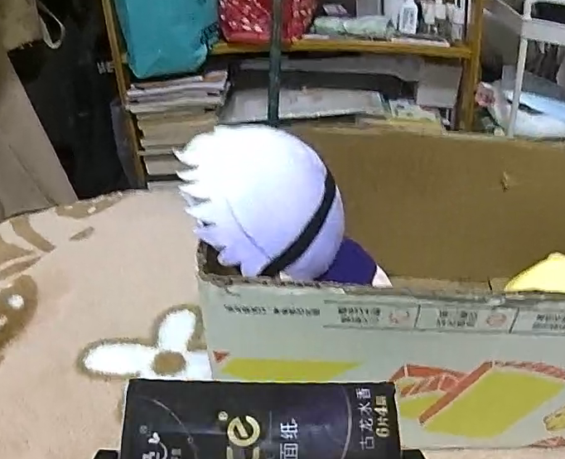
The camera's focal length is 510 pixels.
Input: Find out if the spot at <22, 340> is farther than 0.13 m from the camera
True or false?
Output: True.
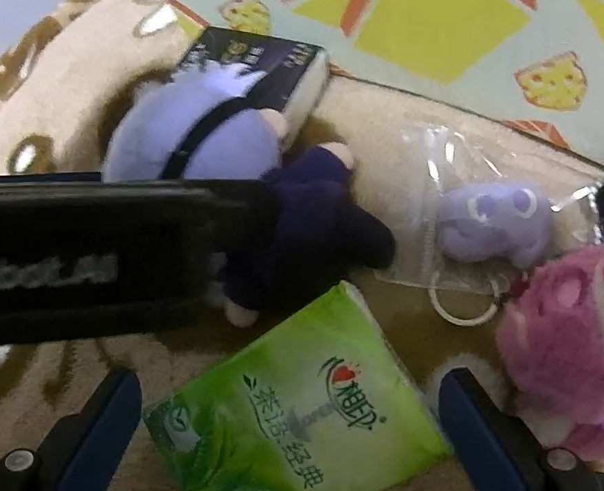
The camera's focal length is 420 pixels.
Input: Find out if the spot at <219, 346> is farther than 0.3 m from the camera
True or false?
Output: False.
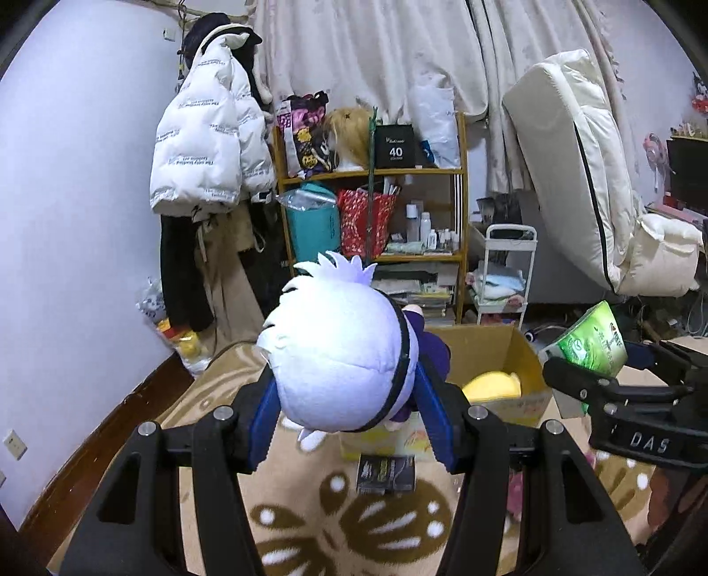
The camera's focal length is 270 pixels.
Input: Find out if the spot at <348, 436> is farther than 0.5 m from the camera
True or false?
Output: False.
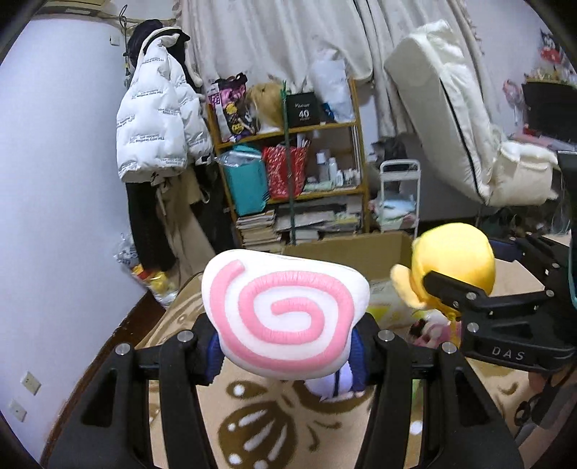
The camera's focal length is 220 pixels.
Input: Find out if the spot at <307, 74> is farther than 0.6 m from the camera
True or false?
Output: True.
